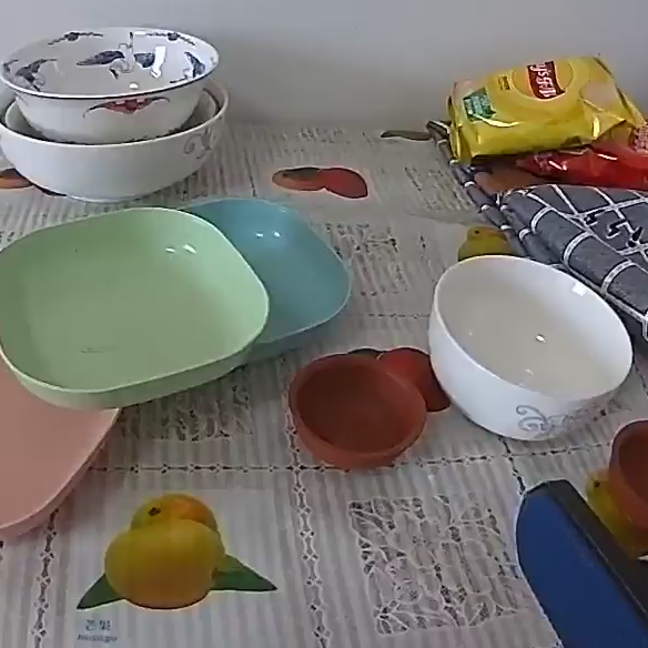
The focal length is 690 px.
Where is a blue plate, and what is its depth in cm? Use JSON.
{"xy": [303, 277], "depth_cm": 45.3}
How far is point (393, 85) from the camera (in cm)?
68.2
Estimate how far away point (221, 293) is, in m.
0.383
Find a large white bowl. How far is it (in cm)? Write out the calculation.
Location: (131, 168)
Edge pixels: (0, 149), (217, 140)
Size in pixels = √((217 - 0)² + (149 - 140)²) = 217 px
True size ≈ 16.8 cm
Depth = focal length · true size / size in pixels = 690 · 16.8 / 217 = 53.4 cm
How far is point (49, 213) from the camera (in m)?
0.523
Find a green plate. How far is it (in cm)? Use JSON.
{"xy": [124, 307], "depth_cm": 38.8}
